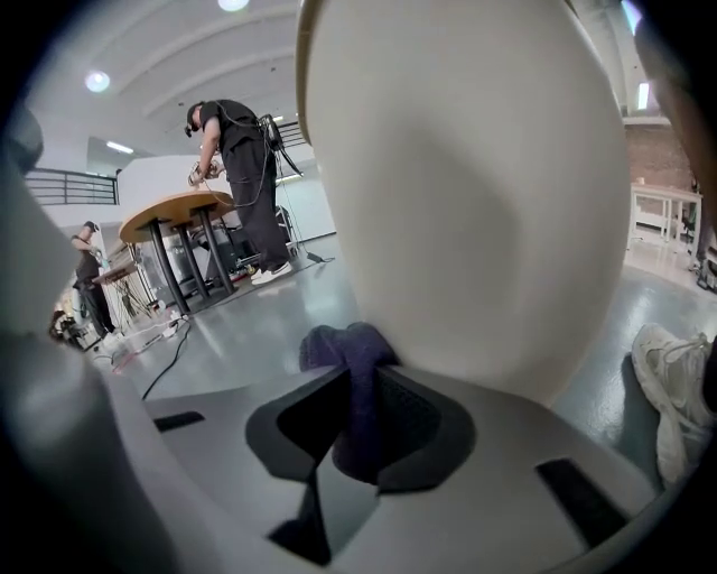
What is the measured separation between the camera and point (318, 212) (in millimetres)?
5445

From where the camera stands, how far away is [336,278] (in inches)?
35.24

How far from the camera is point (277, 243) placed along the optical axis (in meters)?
1.086

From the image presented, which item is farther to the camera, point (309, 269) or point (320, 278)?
point (309, 269)

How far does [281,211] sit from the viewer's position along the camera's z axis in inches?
92.15

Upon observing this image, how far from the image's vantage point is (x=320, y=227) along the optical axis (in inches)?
221.06

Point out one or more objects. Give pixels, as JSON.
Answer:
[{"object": "cloth", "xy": [356, 377]}]

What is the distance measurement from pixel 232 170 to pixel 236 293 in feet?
2.841

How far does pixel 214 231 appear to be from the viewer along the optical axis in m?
1.485

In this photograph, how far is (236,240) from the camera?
156.1cm

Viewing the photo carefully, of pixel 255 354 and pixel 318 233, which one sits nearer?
pixel 255 354

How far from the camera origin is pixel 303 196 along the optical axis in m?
5.159

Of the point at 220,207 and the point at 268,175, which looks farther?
the point at 220,207

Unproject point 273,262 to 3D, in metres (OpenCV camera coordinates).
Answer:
(-0.610, -0.132, 1.116)

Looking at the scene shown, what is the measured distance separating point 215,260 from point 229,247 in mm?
620

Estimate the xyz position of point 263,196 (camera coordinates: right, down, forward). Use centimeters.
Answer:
(-62.3, -54.9, 94.2)

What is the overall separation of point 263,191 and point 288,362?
42.18 inches

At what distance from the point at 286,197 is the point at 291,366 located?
6.022 metres
